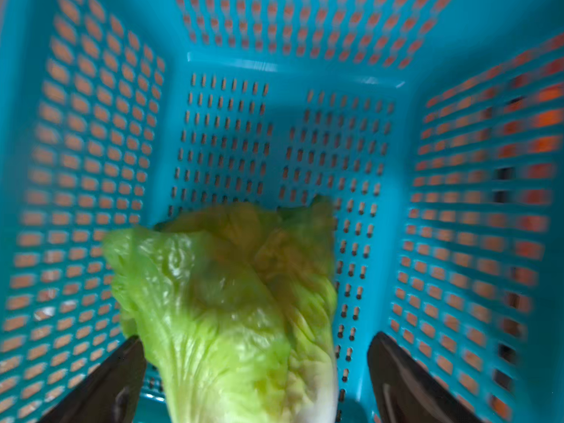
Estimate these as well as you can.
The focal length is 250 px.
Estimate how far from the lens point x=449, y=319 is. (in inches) 6.3
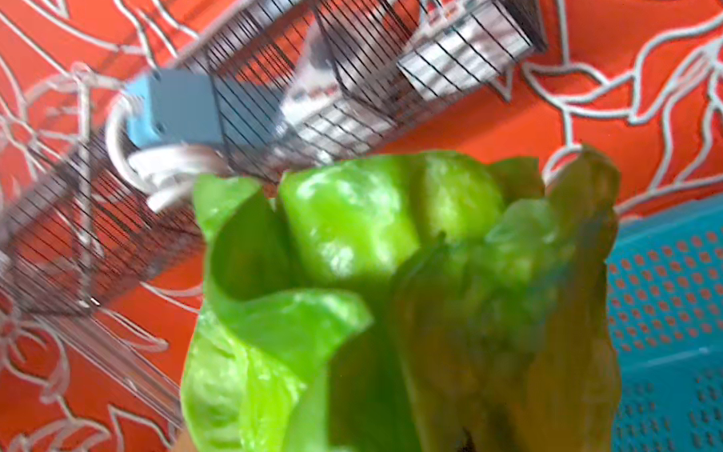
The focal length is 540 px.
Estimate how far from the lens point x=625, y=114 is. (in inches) 19.3
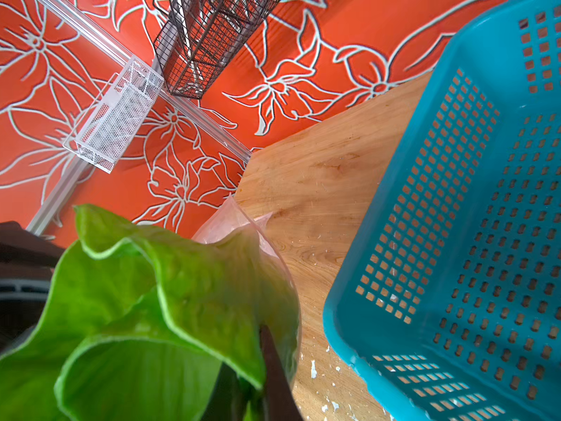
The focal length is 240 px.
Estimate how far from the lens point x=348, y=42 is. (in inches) 17.7
